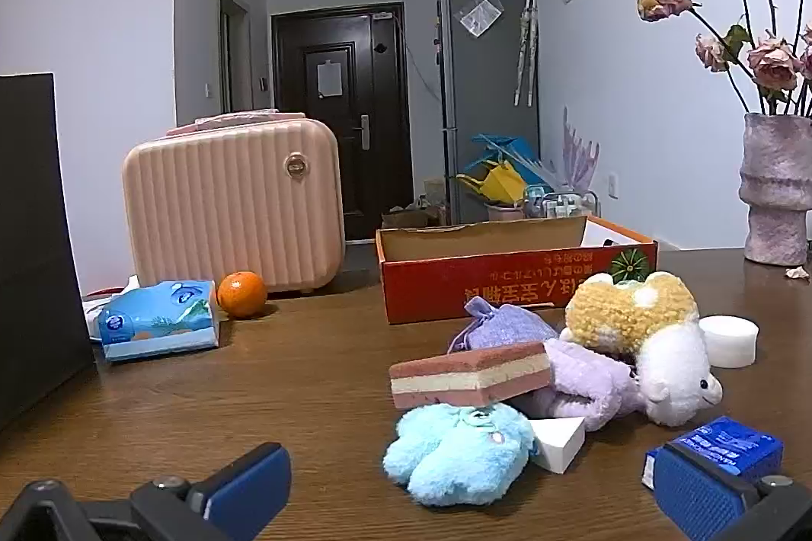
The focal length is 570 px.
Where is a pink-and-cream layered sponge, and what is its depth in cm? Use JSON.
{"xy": [468, 381], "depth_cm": 35.1}
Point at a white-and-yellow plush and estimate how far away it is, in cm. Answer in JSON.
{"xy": [652, 344], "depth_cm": 39.6}
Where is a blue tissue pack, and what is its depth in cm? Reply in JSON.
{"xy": [728, 446], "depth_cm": 30.5}
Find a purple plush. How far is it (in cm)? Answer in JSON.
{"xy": [588, 385], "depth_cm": 37.0}
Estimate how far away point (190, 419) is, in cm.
41.7
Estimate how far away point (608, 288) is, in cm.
42.4
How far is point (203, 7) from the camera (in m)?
2.758
